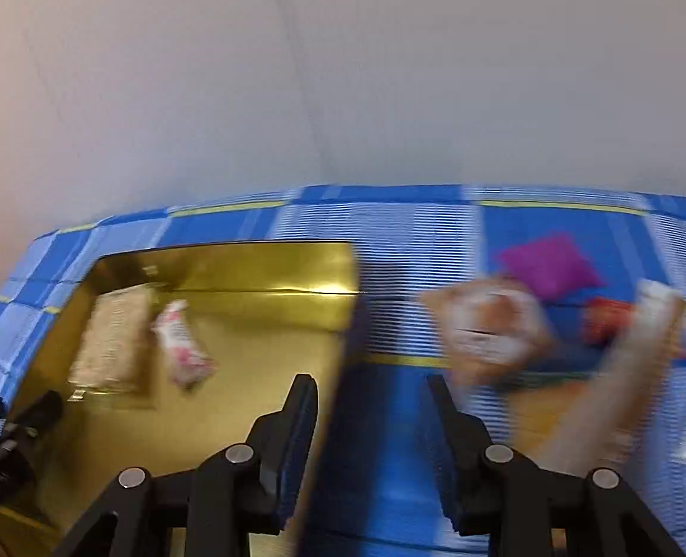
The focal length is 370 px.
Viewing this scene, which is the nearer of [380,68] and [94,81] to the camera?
[380,68]

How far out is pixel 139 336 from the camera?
265mm

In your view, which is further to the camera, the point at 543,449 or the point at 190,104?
the point at 190,104

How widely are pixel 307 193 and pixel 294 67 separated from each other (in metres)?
0.129

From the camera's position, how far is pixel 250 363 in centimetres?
24.1

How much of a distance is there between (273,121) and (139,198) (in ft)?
0.866

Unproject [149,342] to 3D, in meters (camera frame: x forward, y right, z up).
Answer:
(0.277, -0.164, -0.053)

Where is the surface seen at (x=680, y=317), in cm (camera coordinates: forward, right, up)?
(15.3, 20.7, -2.3)

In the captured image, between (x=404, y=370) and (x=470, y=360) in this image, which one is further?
(x=404, y=370)

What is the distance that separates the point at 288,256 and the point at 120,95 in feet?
1.115

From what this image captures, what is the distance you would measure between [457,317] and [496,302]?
0.026m

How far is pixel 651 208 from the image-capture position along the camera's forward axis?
246mm

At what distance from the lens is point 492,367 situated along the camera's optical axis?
0.580ft

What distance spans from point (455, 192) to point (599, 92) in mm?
179

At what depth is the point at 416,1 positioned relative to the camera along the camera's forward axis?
240 millimetres

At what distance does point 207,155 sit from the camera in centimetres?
40.5

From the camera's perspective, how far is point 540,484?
63 mm

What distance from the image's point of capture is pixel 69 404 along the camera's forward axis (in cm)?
25.3

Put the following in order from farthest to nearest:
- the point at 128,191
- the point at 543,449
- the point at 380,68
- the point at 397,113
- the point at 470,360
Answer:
1. the point at 128,191
2. the point at 397,113
3. the point at 380,68
4. the point at 470,360
5. the point at 543,449

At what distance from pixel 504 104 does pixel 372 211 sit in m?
0.162

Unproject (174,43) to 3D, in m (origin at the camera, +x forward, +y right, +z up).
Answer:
(0.301, -0.183, 0.249)

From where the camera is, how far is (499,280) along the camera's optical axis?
217mm

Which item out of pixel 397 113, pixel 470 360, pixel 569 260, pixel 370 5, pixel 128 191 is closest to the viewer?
pixel 470 360
